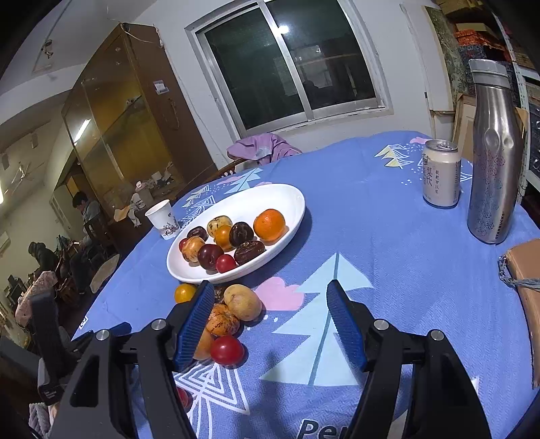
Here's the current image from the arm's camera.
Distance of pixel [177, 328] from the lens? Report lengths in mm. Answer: 74 millimetres
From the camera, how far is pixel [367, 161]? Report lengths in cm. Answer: 43.3 centimetres
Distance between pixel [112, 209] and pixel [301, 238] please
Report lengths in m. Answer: 2.050 metres
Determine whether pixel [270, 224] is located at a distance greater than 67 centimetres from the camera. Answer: nope
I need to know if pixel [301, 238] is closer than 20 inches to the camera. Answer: yep
